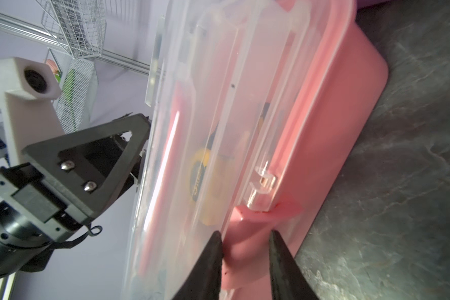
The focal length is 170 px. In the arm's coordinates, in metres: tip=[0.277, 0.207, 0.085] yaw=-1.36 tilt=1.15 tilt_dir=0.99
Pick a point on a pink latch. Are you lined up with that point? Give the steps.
Pink latch: pixel (247, 244)
Spot straight below the gripper: (326, 228)
Gap right in the image ≈ 0.010 m (as if seen from straight overhead; perspective puts the point's pixel left of the landing spot)
Gap up in the image ≈ 0.002 m
Image right, in the arm's axes = (cos(yaw), sin(yaw)) = (cos(-1.36), sin(-1.36)) = (0.209, -0.978)
Image up, in the arm's axes = (-sin(yaw), cos(yaw)) = (0.978, 0.209)
Move = gap right × image right + gap up × image up = 0.010 × (0.209, -0.978) + 0.002 × (0.978, 0.209) = (0.004, -0.009) m
Goal = tip + move = (0.277, 0.207) + (0.004, -0.009) = (0.281, 0.198) m
Distance to move = √(0.004² + (-0.009)²) = 0.010 m
Lined up (within 0.02 m)? 0.010 < 0.02, so yes
